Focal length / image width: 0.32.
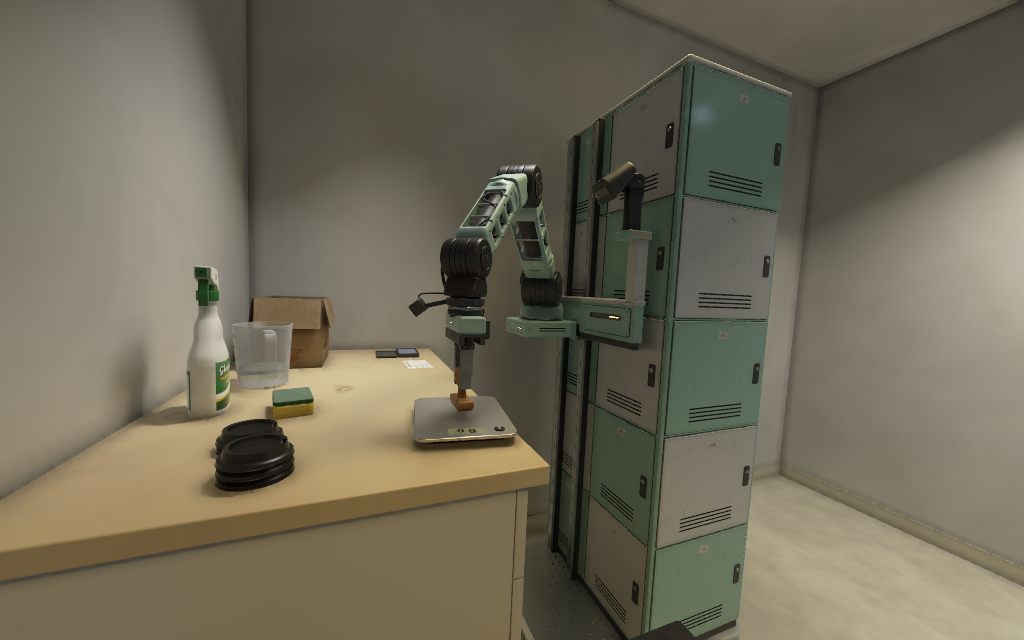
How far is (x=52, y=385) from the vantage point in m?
0.464

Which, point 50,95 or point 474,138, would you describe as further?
point 474,138

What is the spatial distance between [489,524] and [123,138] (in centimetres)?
84.1

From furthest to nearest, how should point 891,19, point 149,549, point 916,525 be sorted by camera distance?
point 916,525 → point 891,19 → point 149,549

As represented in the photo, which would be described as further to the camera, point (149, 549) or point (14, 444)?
point (14, 444)

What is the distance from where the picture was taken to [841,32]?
1.808 m

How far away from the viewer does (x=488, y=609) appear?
52.6 cm

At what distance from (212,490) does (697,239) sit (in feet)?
3.358

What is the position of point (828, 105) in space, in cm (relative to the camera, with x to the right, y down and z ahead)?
(193.2, -131.0, 222.9)

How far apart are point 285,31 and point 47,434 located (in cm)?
137.2

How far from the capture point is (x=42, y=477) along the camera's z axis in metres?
0.442

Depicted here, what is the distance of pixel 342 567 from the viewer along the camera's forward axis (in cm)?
44.4

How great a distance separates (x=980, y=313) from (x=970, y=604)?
4.008 ft

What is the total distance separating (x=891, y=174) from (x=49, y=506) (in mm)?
3132

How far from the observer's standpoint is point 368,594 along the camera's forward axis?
0.459m

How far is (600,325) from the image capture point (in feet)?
3.434

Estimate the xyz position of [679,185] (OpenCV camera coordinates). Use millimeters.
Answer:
(402, -323, 876)

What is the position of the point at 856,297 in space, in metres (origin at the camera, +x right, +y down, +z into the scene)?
(1.973, -0.129, 2.091)

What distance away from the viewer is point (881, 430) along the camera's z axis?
198.4 cm

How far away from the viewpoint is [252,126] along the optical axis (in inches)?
48.09

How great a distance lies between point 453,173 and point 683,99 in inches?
35.24

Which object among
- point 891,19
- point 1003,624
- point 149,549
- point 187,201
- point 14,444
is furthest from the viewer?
point 891,19

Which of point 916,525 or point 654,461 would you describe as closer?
point 654,461
